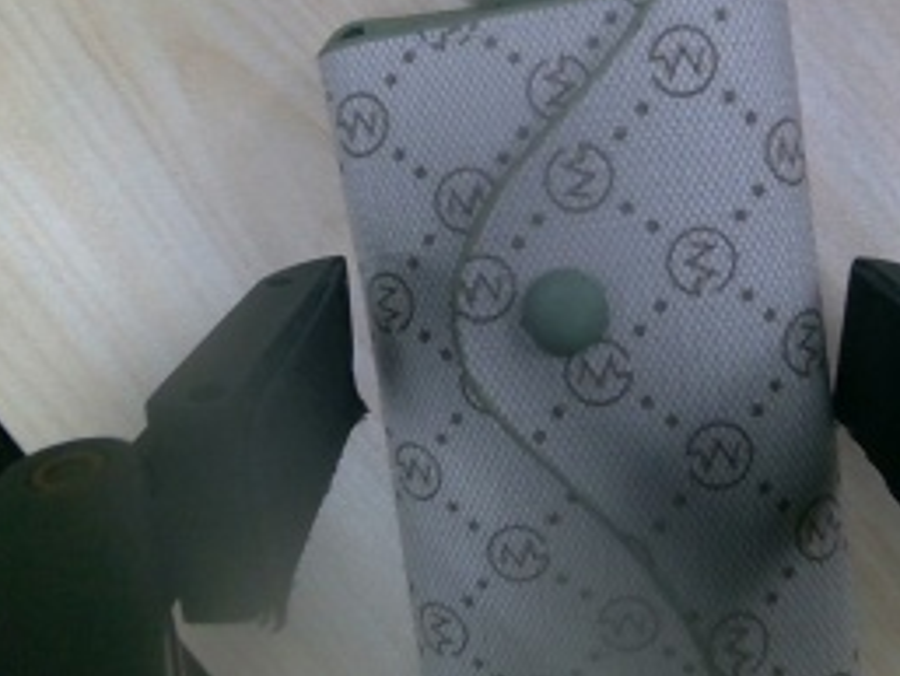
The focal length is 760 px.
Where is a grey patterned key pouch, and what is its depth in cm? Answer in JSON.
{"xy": [569, 127], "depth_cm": 9.2}
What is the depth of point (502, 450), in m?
0.102
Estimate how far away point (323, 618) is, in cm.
13.5
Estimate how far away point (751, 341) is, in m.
0.094
